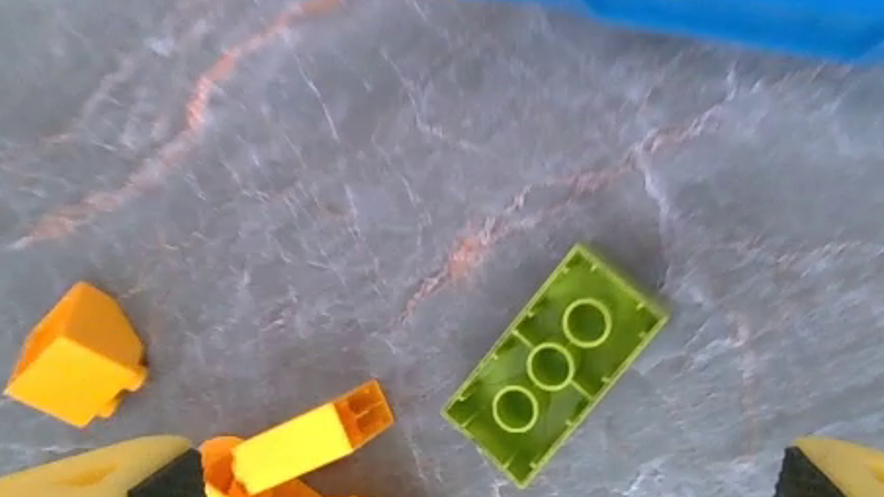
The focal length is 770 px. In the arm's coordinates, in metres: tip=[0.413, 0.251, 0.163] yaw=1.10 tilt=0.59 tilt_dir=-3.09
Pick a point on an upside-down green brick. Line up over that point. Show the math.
Upside-down green brick: at (556, 359)
Spot straight below the gripper: (632, 331)
Offset right in the image: about -0.021 m
Offset up in the image: about -0.009 m
Image right, in the arm's axes = (cos(yaw), sin(yaw)) = (cos(1.10), sin(1.10)) = (0.454, 0.891)
Image up, in the arm's axes = (-sin(yaw), cos(yaw)) = (-0.891, 0.454)
Move = offset right * image right + offset up * image up = -0.021 * (0.454, 0.891) + (-0.009) * (-0.891, 0.454) = (-0.002, -0.023) m
Goal = tip + move = (0.413, 0.251) + (-0.002, -0.023) = (0.411, 0.228) m
Distance to move = sqrt((-0.002)^2 + (-0.023)^2) = 0.023 m
Lined up to begin with (within 0.02 m)? 0.023 >= 0.02, so no
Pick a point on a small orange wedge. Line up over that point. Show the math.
Small orange wedge: at (75, 351)
Spot straight below the gripper: (632, 331)
Offset right in the image: about -0.180 m
Offset up in the image: about -0.012 m
Image right, in the arm's axes = (cos(yaw), sin(yaw)) = (cos(1.10), sin(1.10)) = (0.454, 0.891)
Image up, in the arm's axes = (-sin(yaw), cos(yaw)) = (-0.891, 0.454)
Move = offset right * image right + offset up * image up = -0.180 * (0.454, 0.891) + (-0.012) * (-0.891, 0.454) = (-0.071, -0.166) m
Goal = tip + move = (0.413, 0.251) + (-0.071, -0.166) = (0.342, 0.085) m
Distance to move = sqrt((-0.071)^2 + (-0.166)^2) = 0.181 m
Lined up to begin with (within 0.02 m)? 0.181 >= 0.02, so no
